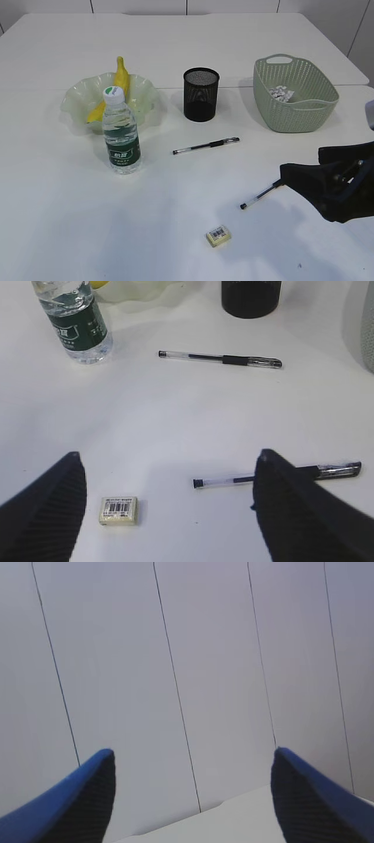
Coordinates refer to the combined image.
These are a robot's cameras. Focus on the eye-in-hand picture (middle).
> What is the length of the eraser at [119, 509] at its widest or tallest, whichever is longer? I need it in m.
0.03
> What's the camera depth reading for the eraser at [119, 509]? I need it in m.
0.29
